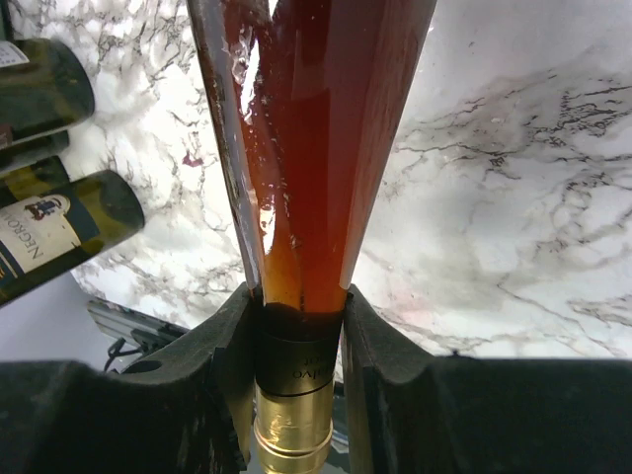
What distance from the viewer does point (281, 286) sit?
4.31 inches

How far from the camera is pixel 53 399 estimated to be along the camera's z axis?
0.04 meters

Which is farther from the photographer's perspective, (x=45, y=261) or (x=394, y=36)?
(x=45, y=261)

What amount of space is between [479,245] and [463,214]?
18 millimetres

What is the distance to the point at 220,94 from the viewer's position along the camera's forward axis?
8.3 centimetres

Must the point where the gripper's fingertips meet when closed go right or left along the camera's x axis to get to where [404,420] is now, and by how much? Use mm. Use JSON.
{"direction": "right", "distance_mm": 17}

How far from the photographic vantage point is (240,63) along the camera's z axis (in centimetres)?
7.5

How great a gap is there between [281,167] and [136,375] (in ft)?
0.16

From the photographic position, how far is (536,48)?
0.14 m

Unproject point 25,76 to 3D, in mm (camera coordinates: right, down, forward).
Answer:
(-227, -126, 296)

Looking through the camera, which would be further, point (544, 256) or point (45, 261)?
point (45, 261)

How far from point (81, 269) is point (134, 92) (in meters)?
0.46

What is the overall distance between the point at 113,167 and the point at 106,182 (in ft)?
0.06

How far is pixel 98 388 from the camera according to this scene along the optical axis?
0.04 m

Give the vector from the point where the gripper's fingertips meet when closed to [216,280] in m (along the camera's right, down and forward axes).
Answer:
(-0.094, 0.021, 0.228)

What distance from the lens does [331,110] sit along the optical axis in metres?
0.08

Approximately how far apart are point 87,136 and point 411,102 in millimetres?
350

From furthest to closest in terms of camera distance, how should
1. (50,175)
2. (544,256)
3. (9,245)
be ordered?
1. (50,175)
2. (9,245)
3. (544,256)

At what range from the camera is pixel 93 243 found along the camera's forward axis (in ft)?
1.18

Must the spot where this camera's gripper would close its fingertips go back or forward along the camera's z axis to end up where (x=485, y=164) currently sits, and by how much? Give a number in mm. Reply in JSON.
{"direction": "forward", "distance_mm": 22}

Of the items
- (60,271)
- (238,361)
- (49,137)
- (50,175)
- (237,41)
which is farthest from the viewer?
(50,175)

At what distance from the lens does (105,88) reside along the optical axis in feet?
1.06

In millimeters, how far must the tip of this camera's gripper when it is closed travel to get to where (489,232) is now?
98

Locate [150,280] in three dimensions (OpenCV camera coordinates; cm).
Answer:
(-21.1, 5.2, 48.3)

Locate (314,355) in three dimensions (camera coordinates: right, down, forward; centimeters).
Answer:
(-0.1, 3.6, 12.1)

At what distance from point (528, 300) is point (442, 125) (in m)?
0.10
